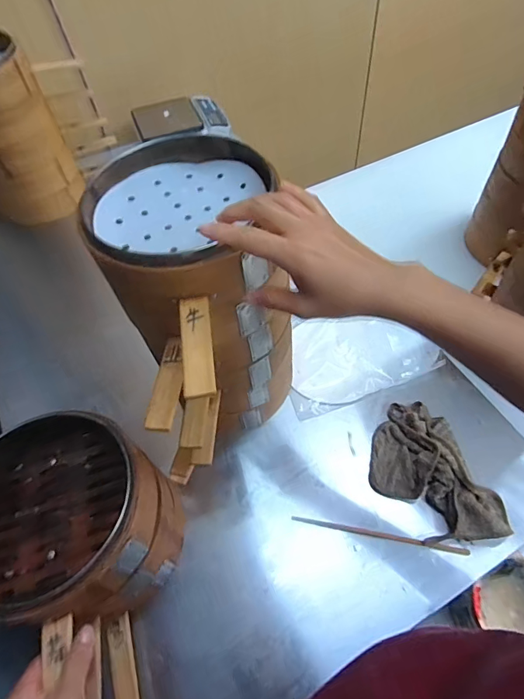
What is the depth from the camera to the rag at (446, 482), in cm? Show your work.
Edge pixels: (375, 429), (512, 533)
Actual span parallel to the image plane ≈ 24.4 cm
Apparent span = sqrt((512 - 375)^2 + (533 - 429)^2) = 172 px
Focal length ≈ 420 px
Depth = focal length * actual span / apparent span = 420 * 24.4 / 172 = 59.6 cm
